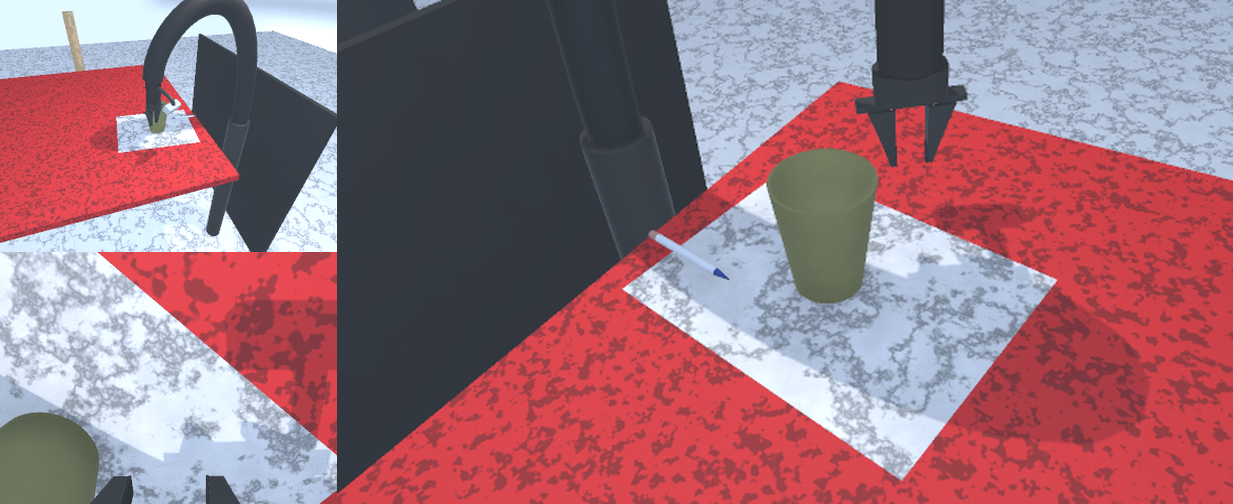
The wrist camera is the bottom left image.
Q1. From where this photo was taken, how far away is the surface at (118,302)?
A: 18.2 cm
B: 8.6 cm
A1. A

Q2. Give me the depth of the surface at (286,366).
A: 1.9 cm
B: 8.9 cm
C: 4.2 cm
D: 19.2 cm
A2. D

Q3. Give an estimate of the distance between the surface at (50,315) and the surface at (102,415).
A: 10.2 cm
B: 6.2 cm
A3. B

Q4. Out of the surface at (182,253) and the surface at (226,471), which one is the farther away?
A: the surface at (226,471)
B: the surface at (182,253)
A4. A

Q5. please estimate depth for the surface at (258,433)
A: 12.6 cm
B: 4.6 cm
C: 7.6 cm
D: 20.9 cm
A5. D

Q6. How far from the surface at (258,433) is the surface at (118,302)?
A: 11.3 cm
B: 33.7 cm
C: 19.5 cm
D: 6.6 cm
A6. A

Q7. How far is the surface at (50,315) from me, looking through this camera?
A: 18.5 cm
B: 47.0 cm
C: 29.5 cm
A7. A

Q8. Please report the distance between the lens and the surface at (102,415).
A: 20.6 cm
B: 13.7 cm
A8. A

